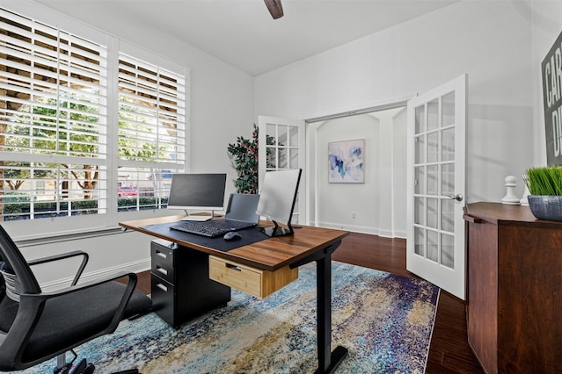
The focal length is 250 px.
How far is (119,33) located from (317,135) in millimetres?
3974

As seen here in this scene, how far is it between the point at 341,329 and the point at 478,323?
0.82 m

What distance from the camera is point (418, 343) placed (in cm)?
162

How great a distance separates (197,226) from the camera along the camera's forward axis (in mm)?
1755

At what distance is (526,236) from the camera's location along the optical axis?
3.79 feet

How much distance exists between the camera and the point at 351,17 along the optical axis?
2878mm

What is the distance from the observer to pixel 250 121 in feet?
14.4

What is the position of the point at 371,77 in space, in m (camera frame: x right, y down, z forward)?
(1.18, -1.42, 3.22)

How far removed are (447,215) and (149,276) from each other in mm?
3274

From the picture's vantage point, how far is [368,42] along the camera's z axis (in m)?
3.24

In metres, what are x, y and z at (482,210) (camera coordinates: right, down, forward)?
(1.29, 0.15, 1.58)

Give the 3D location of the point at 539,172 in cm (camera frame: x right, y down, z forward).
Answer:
(127, -7, 122)

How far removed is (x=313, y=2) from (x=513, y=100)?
219 cm

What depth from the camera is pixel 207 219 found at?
210cm

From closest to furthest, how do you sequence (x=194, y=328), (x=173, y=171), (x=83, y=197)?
(x=194, y=328)
(x=83, y=197)
(x=173, y=171)

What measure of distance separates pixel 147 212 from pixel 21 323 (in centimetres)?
227

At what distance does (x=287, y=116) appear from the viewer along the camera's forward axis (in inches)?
160

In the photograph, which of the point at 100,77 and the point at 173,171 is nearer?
the point at 100,77

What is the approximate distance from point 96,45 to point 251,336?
3.20 meters

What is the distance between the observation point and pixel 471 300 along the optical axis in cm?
158

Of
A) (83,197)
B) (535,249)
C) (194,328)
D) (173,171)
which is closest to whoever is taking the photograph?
(535,249)

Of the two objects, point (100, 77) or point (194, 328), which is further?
point (100, 77)
